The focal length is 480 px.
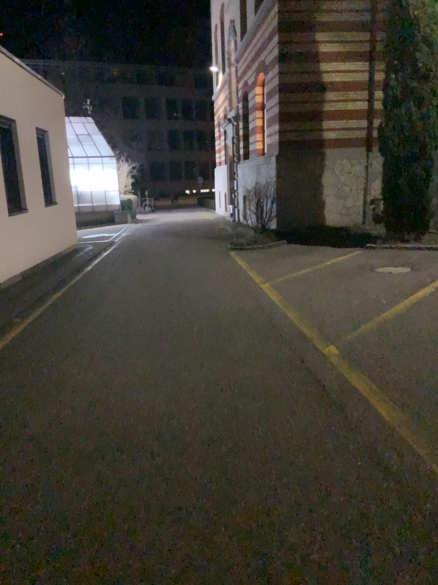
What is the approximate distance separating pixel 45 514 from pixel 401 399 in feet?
7.65

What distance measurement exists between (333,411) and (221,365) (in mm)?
1225

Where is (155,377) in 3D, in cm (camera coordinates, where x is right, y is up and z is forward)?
(-52, -76, 402)

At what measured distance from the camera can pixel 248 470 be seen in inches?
103

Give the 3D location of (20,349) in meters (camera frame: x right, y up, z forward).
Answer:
(-2.02, -0.65, 4.93)

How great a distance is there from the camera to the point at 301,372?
3930 mm

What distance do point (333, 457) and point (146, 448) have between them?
1098mm

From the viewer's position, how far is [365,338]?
461 centimetres

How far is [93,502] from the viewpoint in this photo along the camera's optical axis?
7.92ft

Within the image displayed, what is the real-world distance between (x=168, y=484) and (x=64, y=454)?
0.75 m

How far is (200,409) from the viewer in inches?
134

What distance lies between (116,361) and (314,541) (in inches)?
109

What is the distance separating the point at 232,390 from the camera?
367cm

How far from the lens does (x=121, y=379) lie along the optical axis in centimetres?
400

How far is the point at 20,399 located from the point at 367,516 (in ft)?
8.77

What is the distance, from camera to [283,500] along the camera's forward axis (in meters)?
2.35

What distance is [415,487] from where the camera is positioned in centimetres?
238

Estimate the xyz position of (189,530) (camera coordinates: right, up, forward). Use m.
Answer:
(-0.13, -1.10, 2.18)
